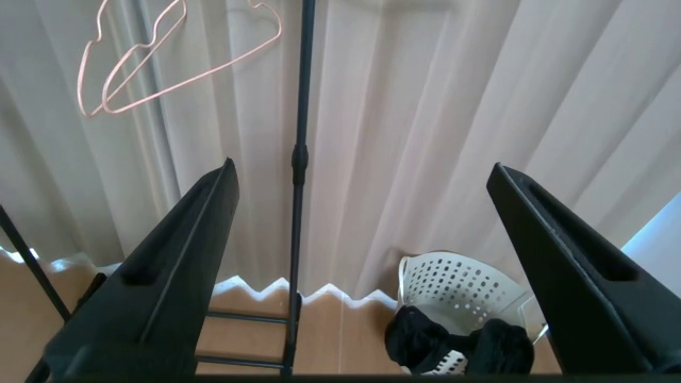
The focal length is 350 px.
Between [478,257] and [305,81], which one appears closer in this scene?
[305,81]

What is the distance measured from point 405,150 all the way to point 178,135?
595 millimetres

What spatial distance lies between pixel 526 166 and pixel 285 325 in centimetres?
98.8

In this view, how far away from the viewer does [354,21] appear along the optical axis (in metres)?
0.714

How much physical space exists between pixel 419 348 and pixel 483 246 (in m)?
0.418

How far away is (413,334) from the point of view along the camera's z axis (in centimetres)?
100.2

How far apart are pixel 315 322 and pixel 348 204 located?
1.713 feet

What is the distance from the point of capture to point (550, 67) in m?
0.752

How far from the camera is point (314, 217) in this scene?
1085 mm

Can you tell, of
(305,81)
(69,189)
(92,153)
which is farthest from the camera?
(69,189)

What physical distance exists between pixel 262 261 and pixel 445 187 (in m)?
0.699

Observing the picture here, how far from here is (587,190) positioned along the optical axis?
3.180ft

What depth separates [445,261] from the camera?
50.03 inches

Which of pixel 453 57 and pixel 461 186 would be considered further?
pixel 461 186

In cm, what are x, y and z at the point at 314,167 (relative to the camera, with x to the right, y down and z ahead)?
(-6.4, -6.6, 95.3)

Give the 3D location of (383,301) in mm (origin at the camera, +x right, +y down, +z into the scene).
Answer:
(189, 456, 1442)

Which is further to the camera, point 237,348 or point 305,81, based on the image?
point 237,348

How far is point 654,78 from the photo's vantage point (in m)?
0.759

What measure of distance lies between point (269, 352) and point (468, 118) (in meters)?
1.012

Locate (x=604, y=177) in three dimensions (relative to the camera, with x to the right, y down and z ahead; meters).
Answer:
(0.726, -0.039, 0.938)

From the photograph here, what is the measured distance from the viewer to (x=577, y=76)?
75.9 centimetres

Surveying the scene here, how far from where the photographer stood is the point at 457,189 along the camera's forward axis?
3.310 feet

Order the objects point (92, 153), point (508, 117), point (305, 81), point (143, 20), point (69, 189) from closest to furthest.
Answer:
point (305, 81), point (143, 20), point (508, 117), point (92, 153), point (69, 189)
